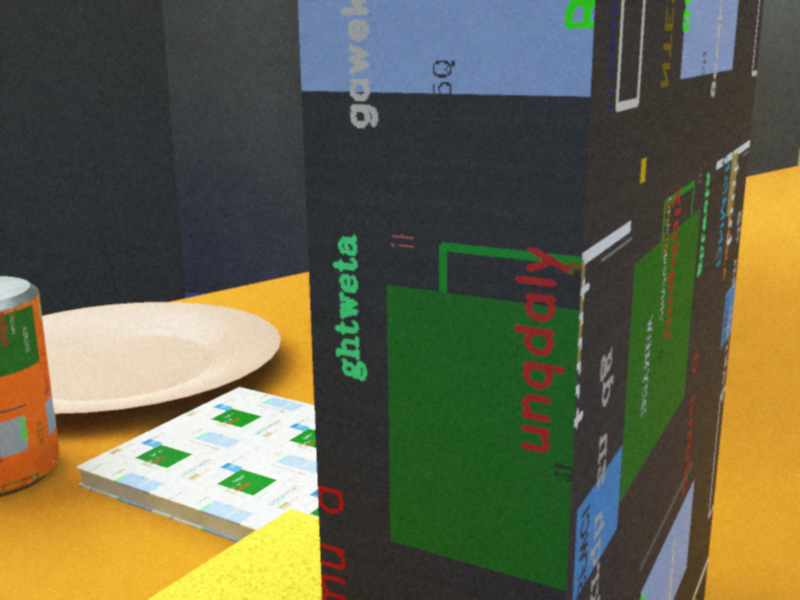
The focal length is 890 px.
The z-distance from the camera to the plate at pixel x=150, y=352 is 70.5 cm.
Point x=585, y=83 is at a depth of 15.3 cm.
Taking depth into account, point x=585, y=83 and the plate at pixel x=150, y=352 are 60.3 cm apart.
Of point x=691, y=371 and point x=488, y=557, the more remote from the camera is point x=691, y=371.
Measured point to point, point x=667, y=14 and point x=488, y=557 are 12.4 cm apart.
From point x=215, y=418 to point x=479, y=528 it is 39.7 cm.
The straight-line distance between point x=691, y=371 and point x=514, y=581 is 12.6 cm.
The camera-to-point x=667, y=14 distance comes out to 19.6 cm.
